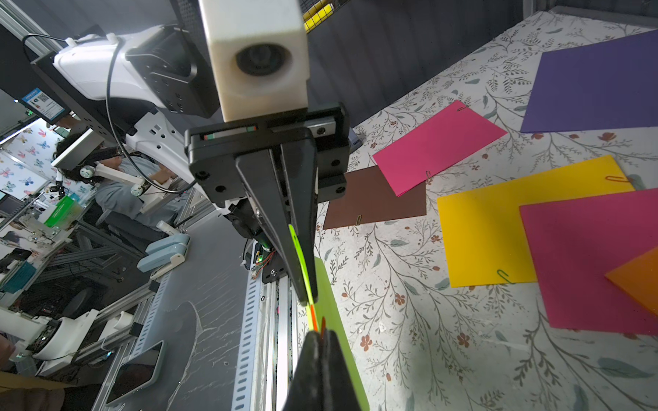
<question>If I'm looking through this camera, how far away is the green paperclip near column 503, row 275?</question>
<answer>31 cm.</answer>
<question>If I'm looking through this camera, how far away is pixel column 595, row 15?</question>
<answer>48 cm.</answer>
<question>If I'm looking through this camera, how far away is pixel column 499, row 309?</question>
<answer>29 cm.</answer>
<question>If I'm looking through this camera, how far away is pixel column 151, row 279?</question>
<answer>77 cm.</answer>
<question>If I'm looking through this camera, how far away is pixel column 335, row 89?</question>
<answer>69 cm.</answer>
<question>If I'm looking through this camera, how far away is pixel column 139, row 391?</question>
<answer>52 cm.</answer>
